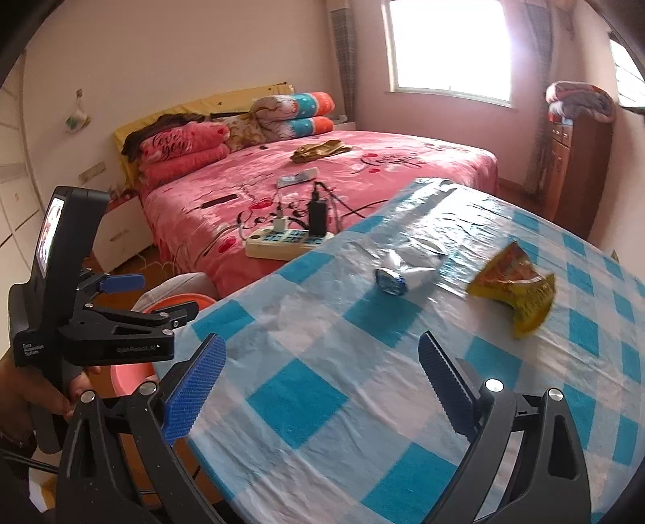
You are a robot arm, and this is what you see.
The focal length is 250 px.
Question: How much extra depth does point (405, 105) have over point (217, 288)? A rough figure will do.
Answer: Roughly 177 cm

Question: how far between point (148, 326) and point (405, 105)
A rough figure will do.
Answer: Roughly 306 cm

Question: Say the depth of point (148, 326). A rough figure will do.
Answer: Roughly 13 cm

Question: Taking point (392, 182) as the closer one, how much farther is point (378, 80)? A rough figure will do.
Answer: Roughly 157 cm

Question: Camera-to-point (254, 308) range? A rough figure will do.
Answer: Roughly 23 cm

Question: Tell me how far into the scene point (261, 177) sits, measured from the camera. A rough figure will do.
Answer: Roughly 102 cm

